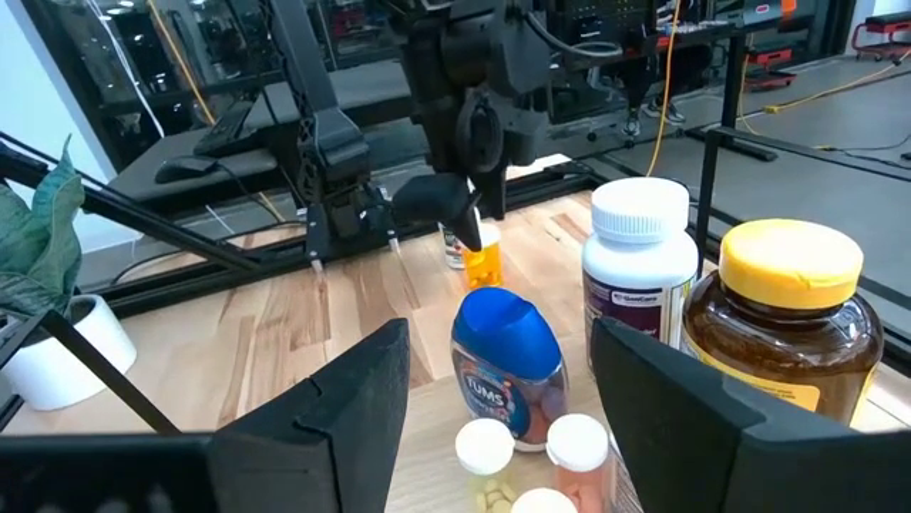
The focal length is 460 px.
Query: Sliding the blue-capped bottle located at [507, 358] straight sideways in the image until it meets the yellow cap located at [792, 262], which direction would it travel: left or right?
Result: right
Query: To centre the yellow cap located at [792, 262] in the next shot, should the wrist yaw right or left?
Result: right
Query: To focus on the small orange bottle located at [481, 261] instead of the white bottle located at [641, 255], should a photographer set the lens nearer or farther?
Result: farther
Query: Reading the image from its left edge, does the white bottle located at [641, 255] come later than the small orange bottle located at [481, 261]?
Result: yes
Query: If the arm slides the small orange bottle located at [481, 261] to the left in the image, does that move it toward or away from the white bottle located at [641, 255]?
Result: away from
